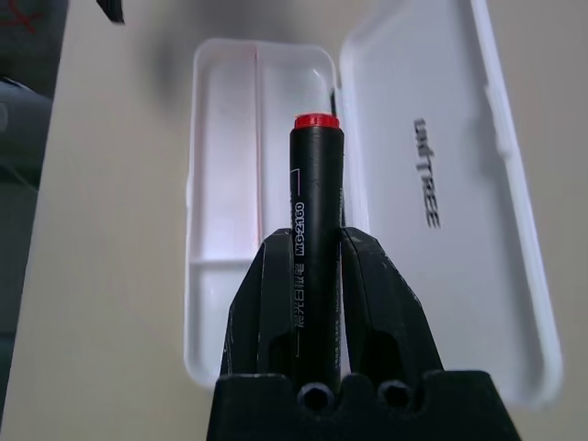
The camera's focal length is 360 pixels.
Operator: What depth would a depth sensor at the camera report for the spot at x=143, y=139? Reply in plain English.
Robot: From where the picture was taken, the spot at x=143, y=139 is about 0.206 m away.
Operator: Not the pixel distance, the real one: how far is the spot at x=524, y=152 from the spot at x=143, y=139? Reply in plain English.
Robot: Taking depth into account, the spot at x=524, y=152 and the spot at x=143, y=139 are 0.246 m apart.
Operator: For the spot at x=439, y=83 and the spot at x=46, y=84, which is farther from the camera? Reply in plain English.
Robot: Of the spot at x=439, y=83 and the spot at x=46, y=84, the more distant from the viewpoint is the spot at x=46, y=84.
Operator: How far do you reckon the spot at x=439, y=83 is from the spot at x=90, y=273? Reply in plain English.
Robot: Between the spot at x=439, y=83 and the spot at x=90, y=273, the distance is 0.194 m.
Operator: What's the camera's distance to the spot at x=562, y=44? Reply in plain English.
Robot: Measured from the camera, the spot at x=562, y=44 is 0.274 m away.
